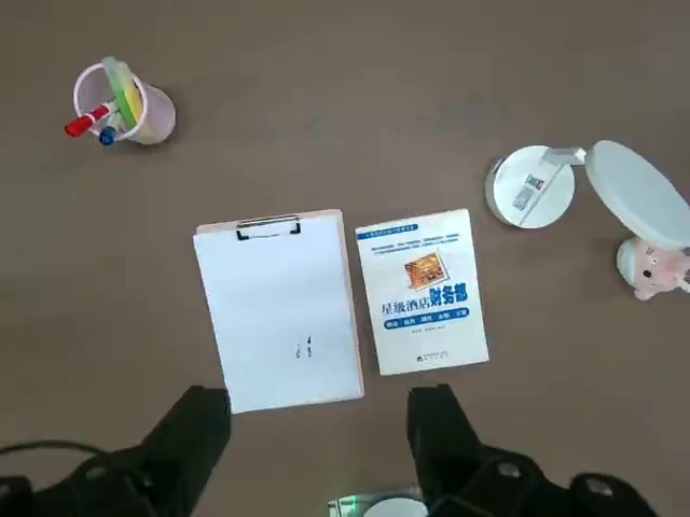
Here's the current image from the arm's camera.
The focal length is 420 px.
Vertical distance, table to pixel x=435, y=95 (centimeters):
0.0
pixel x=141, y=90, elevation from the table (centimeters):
9.5
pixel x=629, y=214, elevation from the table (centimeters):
30.6
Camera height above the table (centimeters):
63.3
